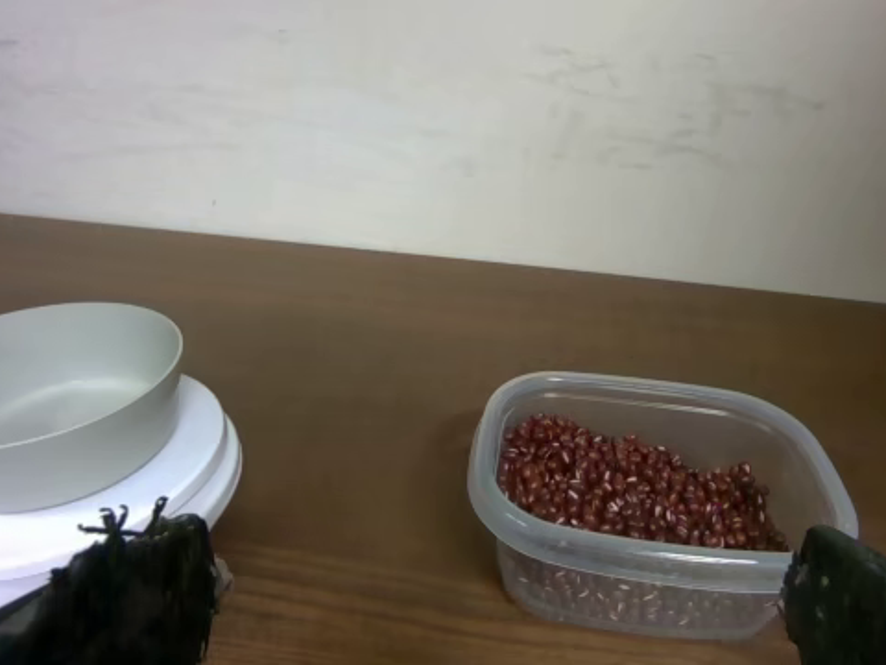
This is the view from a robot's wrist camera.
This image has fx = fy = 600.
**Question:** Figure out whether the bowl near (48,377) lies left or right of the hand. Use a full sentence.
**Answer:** In the photo, the bowl near (48,377) is found to the left of the gripper.

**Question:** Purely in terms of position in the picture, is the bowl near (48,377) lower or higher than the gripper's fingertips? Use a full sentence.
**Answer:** The bowl near (48,377) is higher in the picture.

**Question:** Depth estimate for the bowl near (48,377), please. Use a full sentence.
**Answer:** The z-distance from the camera to the bowl near (48,377) is 316 mm.

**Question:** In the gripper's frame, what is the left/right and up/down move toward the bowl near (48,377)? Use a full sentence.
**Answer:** To center the bowl near (48,377) on the tool axis, the gripper moves 247 mm to the left and 82 mm down.

